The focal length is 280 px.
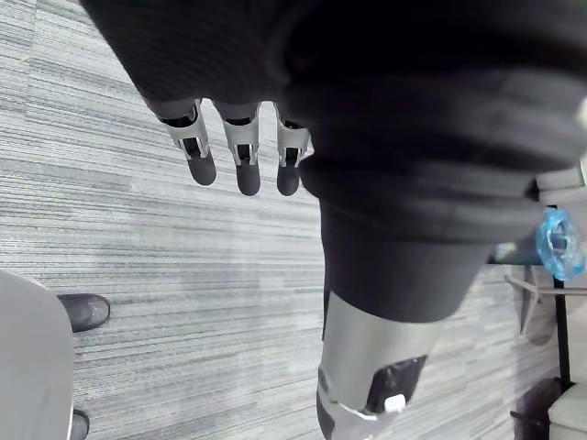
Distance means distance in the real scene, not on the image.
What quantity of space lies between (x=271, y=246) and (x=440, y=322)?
0.634 metres

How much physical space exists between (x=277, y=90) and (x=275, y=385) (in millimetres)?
740

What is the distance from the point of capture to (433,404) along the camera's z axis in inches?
39.95

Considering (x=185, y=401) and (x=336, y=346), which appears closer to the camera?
(x=336, y=346)

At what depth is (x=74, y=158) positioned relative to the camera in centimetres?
49.7

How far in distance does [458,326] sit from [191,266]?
1.119 metres

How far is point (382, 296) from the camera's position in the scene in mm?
64

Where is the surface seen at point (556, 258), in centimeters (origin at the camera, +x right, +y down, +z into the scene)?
(101.0, 12.1, 108.1)

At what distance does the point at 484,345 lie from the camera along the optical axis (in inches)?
50.61

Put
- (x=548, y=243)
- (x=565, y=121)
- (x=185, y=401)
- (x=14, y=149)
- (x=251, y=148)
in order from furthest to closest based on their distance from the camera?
(x=548, y=243) > (x=185, y=401) > (x=14, y=149) > (x=251, y=148) > (x=565, y=121)

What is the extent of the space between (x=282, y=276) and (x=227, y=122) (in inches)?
23.51

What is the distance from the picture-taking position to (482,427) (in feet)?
3.982

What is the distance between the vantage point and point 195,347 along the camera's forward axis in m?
0.583

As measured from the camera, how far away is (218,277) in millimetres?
617

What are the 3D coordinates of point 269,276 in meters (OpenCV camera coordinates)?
(-0.078, 0.119, 0.684)

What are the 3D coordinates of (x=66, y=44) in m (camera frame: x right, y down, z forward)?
(-0.431, -0.339, 0.501)

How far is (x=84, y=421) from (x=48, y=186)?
412 millimetres

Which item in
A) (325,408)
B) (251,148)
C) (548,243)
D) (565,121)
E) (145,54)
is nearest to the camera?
(565,121)

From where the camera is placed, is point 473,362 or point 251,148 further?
point 473,362

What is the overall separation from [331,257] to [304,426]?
32.21 inches

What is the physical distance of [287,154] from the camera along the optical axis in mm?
147

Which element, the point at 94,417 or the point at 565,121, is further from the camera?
the point at 94,417

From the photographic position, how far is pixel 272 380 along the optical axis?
26.41 inches
